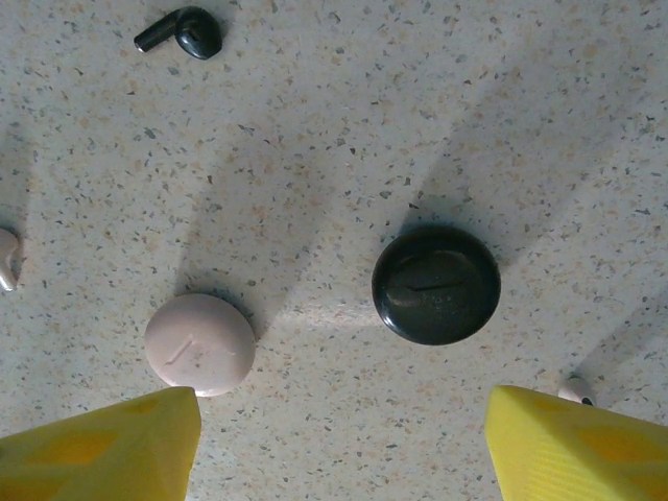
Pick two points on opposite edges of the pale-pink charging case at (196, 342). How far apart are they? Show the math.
Actual size: about 4.9 cm
Opposite edges: (147, 324), (252, 363)
Size in pixels = sqrt((252 - 147)^2 + (363 - 324)^2) = 112 px
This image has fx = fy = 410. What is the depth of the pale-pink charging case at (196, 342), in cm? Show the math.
Depth = focal length * actual size / size in pixels = 410 * 4.9 / 112 = 17.9 cm
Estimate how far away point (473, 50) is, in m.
0.140
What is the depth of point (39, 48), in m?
0.156
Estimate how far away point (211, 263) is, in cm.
18.2
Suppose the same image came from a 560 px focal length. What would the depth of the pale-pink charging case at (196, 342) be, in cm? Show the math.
Depth = focal length * actual size / size in pixels = 560 * 4.9 / 112 = 24.5 cm
